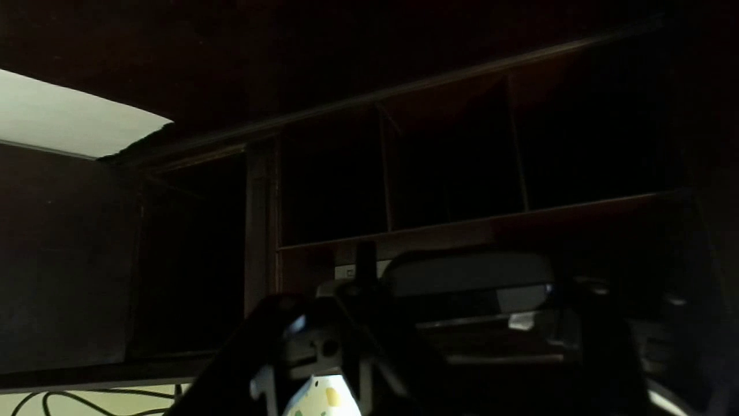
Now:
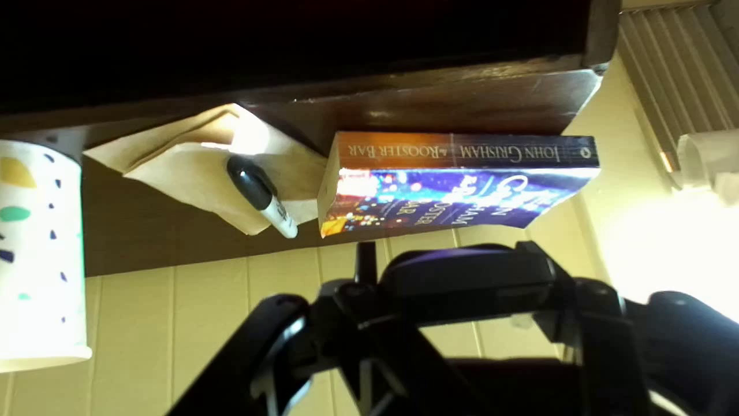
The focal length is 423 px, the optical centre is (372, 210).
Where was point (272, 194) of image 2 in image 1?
hidden
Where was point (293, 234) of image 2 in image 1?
hidden
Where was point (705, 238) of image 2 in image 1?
out of view
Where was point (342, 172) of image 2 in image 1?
hidden
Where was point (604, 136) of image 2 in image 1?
out of view
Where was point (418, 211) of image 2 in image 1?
hidden
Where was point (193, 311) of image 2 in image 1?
hidden
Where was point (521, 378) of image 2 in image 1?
on the gripper
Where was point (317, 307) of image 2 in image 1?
on the gripper
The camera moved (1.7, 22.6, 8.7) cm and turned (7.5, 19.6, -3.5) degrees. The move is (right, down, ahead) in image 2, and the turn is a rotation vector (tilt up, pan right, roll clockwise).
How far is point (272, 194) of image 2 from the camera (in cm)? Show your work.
Match in image 1: hidden, so can't triangulate
Depth ≈ 30.2 cm
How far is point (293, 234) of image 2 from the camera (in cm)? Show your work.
Match in image 1: hidden, so can't triangulate
Depth ≈ 37.5 cm
